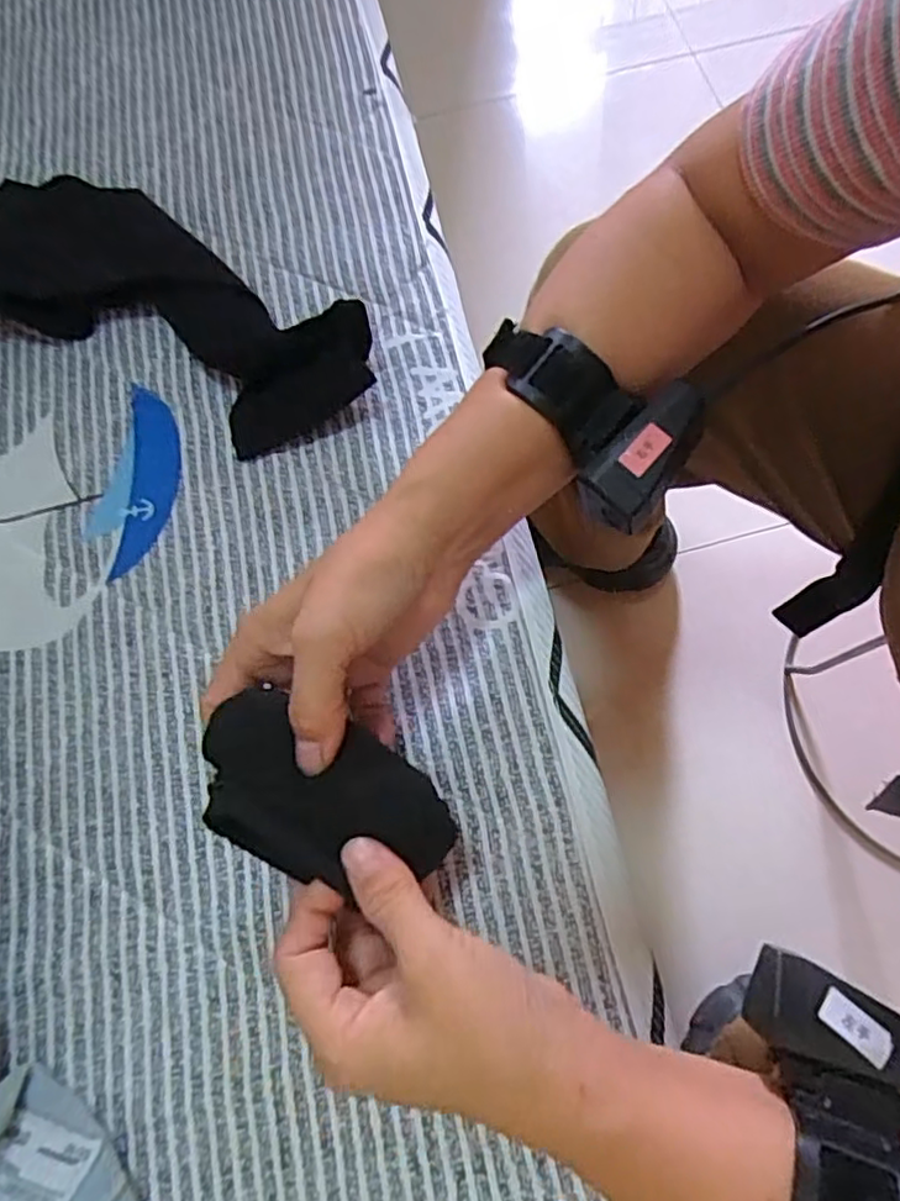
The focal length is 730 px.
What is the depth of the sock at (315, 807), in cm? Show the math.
Opposite edges: (204, 729), (441, 868)
Real span ≈ 10.5 cm
Span in pixels = sqrt((441 - 204)^2 + (868 - 729)^2) = 275 px
Distance = focal length * real span / span in pixels = 730 * 10.5 / 275 = 27.9 cm
